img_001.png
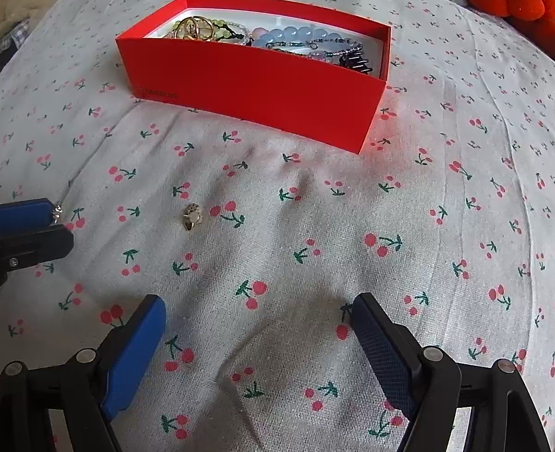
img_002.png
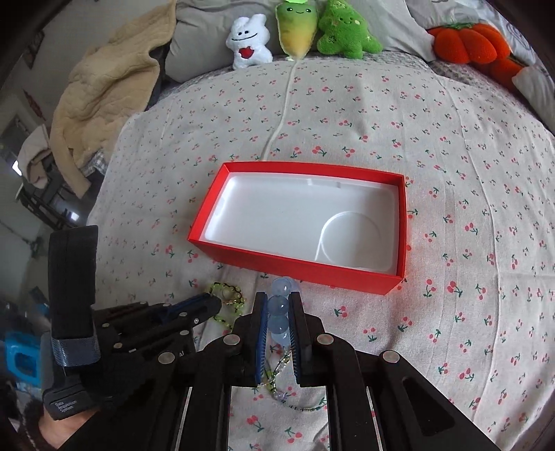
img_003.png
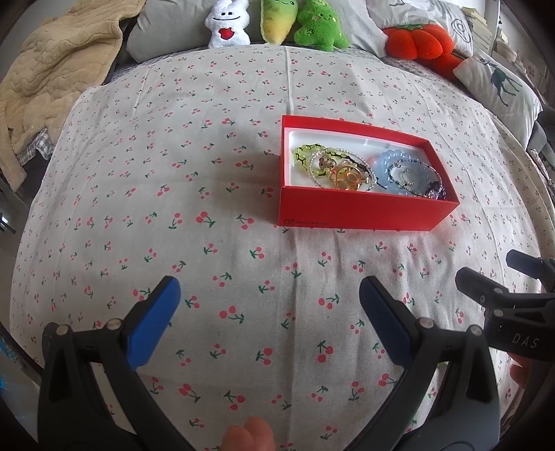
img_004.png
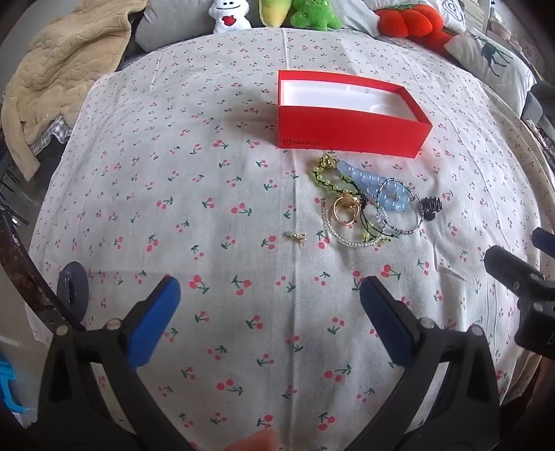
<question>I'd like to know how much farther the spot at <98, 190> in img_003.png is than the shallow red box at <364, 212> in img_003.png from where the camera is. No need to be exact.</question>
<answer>5 cm</answer>
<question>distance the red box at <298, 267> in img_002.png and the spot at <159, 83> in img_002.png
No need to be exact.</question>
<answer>92 cm</answer>
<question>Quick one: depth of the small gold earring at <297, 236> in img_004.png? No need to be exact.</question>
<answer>18 cm</answer>
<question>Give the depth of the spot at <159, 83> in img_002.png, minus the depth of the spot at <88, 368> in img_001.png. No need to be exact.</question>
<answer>51 cm</answer>
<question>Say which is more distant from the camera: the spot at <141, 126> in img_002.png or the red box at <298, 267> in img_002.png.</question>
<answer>The spot at <141, 126> in img_002.png</answer>
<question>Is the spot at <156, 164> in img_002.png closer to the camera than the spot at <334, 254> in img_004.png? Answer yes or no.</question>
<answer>No</answer>
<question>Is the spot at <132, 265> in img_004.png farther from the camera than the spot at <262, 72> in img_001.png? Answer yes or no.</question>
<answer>Yes</answer>
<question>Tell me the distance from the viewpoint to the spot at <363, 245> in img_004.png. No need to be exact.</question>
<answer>17 cm</answer>
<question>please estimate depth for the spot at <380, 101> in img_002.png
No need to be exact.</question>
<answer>25 cm</answer>
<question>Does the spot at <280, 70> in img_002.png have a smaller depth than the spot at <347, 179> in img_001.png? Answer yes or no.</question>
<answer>No</answer>
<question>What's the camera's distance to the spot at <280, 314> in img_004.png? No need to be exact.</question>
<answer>14 cm</answer>
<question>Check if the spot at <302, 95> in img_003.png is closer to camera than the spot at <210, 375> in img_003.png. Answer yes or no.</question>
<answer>No</answer>
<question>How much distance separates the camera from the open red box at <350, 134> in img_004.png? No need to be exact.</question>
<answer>20 cm</answer>
